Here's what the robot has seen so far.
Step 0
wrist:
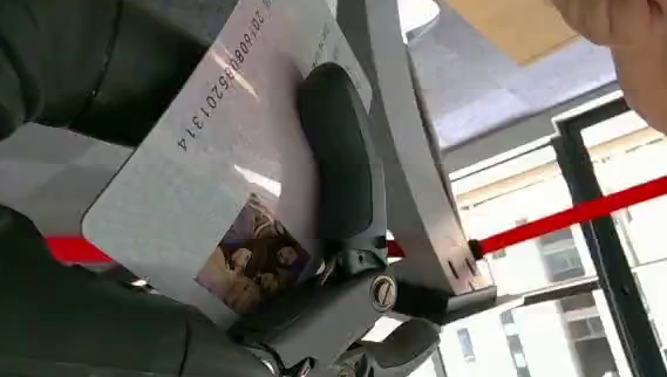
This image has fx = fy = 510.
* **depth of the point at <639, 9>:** 38.5 cm
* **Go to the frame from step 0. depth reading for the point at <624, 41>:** 41.4 cm
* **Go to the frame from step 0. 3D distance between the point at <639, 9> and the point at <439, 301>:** 82.0 cm
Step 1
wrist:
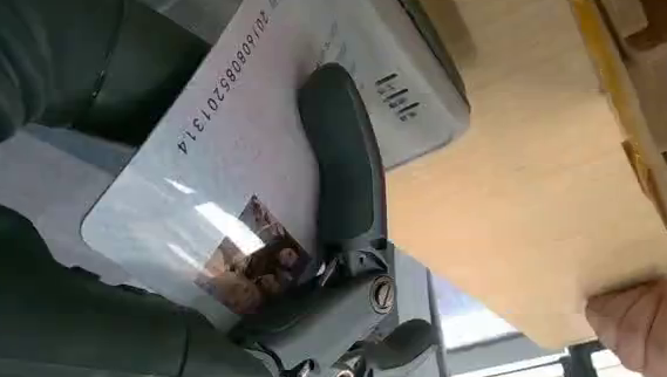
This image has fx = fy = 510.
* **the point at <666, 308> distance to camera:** 37.7 cm
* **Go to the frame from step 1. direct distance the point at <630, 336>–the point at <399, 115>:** 33.6 cm
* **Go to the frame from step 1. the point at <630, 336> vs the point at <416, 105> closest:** the point at <416, 105>
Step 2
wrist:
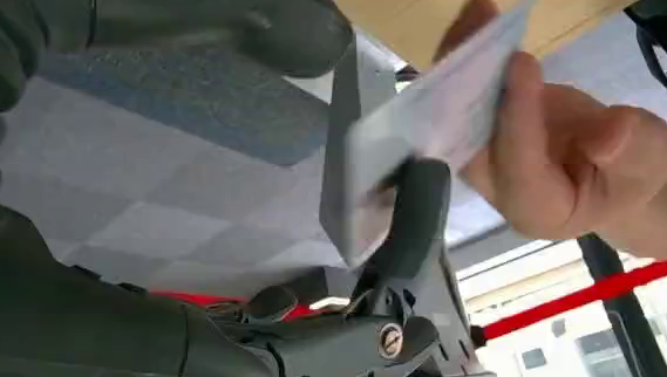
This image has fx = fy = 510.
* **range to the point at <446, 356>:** 106.7 cm
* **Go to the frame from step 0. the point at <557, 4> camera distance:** 43.5 cm
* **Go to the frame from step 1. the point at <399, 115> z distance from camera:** 17.4 cm
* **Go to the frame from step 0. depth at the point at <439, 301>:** 110.8 cm
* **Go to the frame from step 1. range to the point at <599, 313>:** 41.9 cm
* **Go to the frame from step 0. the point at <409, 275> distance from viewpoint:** 117.0 cm
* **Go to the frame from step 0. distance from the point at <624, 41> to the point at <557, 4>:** 6.4 cm
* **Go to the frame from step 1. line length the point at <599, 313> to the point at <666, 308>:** 5.4 cm
